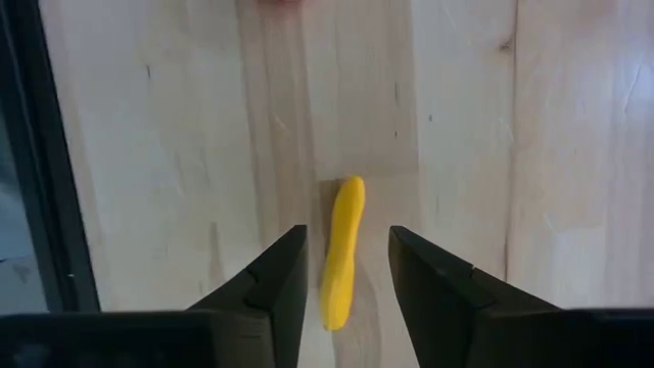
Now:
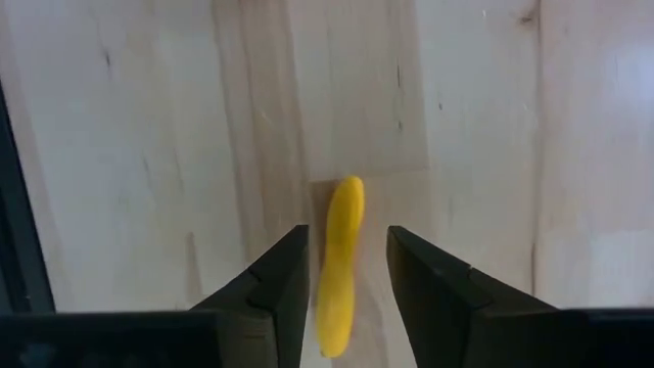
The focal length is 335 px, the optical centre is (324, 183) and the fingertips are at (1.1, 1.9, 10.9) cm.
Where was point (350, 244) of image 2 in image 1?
[352, 235]
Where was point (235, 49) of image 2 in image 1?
[257, 66]
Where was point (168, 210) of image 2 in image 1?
[195, 202]
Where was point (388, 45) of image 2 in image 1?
[388, 66]
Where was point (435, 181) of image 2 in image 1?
[424, 181]
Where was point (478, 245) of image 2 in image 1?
[460, 236]
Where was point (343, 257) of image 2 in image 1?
[345, 245]
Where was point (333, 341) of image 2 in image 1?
[335, 317]
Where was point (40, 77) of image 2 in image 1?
[90, 84]
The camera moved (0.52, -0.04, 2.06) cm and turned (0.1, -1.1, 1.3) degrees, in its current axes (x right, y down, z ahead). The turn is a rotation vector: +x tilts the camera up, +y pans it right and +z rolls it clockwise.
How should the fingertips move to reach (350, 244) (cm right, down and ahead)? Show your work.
Same point in image 1: (352, 235)
Lens distortion: small, but the shift is too small to rely on once the turn is undone
Depth ≈ 11.7 cm
Right of the camera = (x - centre x) × depth / focal length = (350 - 324) × 11.7 / 335 = 0.9 cm
Down from the camera = (y - centre y) × depth / focal length = (244 - 183) × 11.7 / 335 = 2.1 cm
Offset = (right, down, depth) - fingertips = (0.9, 2.1, 11.7) - (1.1, 1.9, 10.9) = (-0.2, 0.2, 0.8) cm
Between the fingers? maybe
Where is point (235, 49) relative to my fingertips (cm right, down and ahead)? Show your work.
Same point in image 1: (257, 66)
Lens distortion: small
Corrected for the turn = (257, 66) rotated by (-0.1, 1.1, -1.3) degrees = (261, 69)
Parallax in x = 261 - 235 = 26 px
Pixels from centre = 261 - 324 = -63 px
Depth = (focal length × move right - pixels from centre × move ahead) / parallax = (335 × 0.52 - (-63) × 2.06) / 26 = (174.2 - (-129.78)) / 26 = 303.98 / 26 = 11.7 cm
Right of the camera = (x - centre x) × depth / focal length = (235 - 324) × 11.7 / 335 = -3.1 cm
Down from the camera = (y - centre y) × depth / focal length = (49 - 183) × 11.7 / 335 = -4.7 cm
Offset = (right, down, depth) - fingertips = (-3.1, -4.7, 11.7) - (1.1, 1.9, 10.9) = (-4.2, -6.6, 0.8) cm
Between the fingers? no
